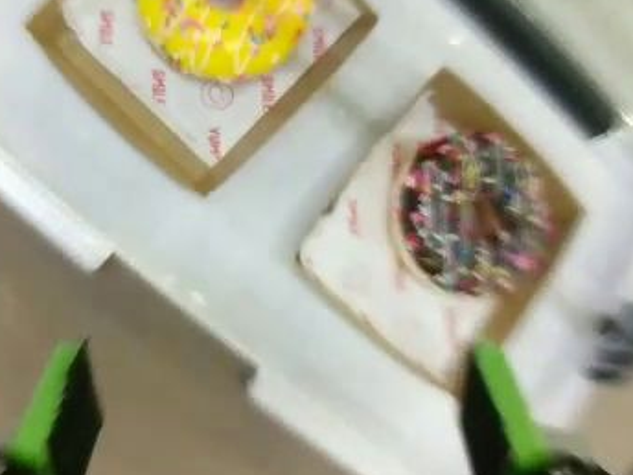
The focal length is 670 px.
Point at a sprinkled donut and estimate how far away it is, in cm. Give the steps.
Pixel: (473, 216)
Endpoints: (462, 134), (482, 291)
Apparent size = sqrt((482 - 462)^2 + (291 - 134)^2) = 158 px
Real size: about 8.7 cm
Depth = focal length * real size / apparent size = 670 * 8.7 / 158 = 36.9 cm
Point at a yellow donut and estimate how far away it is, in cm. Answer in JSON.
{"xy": [225, 43], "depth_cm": 33.3}
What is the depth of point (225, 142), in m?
0.36
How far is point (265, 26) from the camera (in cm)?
33.6
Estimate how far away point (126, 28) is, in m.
0.34
